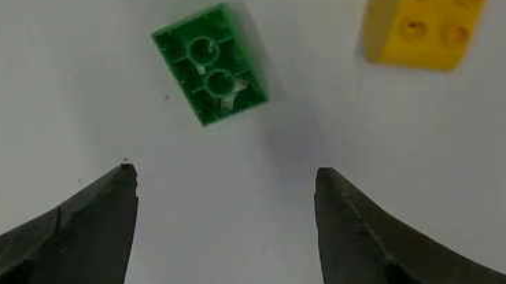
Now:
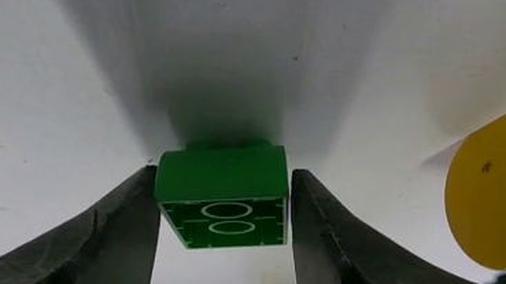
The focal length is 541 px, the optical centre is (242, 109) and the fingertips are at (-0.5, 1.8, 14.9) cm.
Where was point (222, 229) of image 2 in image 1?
[215, 90]
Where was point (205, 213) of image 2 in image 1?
[190, 57]
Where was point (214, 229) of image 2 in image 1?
[209, 89]
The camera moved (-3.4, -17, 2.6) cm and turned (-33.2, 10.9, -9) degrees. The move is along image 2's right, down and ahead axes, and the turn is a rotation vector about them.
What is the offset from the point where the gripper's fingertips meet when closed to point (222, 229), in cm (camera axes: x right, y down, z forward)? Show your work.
Match in image 1: (215, 90)
Lens distortion: small
Without the rotation = (215, 90) rotated by (33.2, -10.9, 9) degrees = (122, -295)
Disparity in y = -295 − 229 = -524 px
Pixels from centre = -295 − 109 = -404 px
Depth = (focal length × move down − pixels from centre × move ahead) ÷ disparity = (541 × (-17) − (-404) × 2.6) ÷ (-524) = (-9197 − (-1050.4)) ÷ (-524) = -8146.6 ÷ (-524) = 15.5 cm
Right of the camera = (x − centre x) × depth ÷ focal length = (222 − 242) × 15.5 ÷ 541 = -0.6 cm
Down from the camera = (y − centre y) × depth ÷ focal length = (229 − 109) × 15.5 ÷ 541 = 3.4 cm
Offset = (right, down, depth) − fingertips = (-0.6, 3.4, 15.5) − (-0.5, 1.8, 14.9) = (-0.1, 1.6, 0.6) cm
If I closed now, would that point be between the fingertips? maybe
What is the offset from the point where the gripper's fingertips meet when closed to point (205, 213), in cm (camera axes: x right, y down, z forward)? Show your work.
Match in image 1: (190, 57)
Lens distortion: small
Without the rotation = (190, 57) rotated by (33.2, -10.9, 9) degrees = (92, -357)
Disparity in y = -357 − 213 = -570 px
Pixels from centre = -357 − 109 = -466 px
Depth = (focal length × move down − pixels from centre × move ahead) ÷ disparity = (541 × (-17) − (-466) × 2.6) ÷ (-570) = (-9197 − (-1211.6)) ÷ (-570) = -7985.4 ÷ (-570) = 14.0 cm
Right of the camera = (x − centre x) × depth ÷ focal length = (205 − 242) × 14.0 ÷ 541 = -1.0 cm
Down from the camera = (y − centre y) × depth ÷ focal length = (213 − 109) × 14.0 ÷ 541 = 2.7 cm
Offset = (right, down, depth) − fingertips = (-1.0, 2.7, 14.0) − (-0.5, 1.8, 14.9) = (-0.5, 0.9, -0.9) cm
If I closed now, would that point be between the fingertips? yes
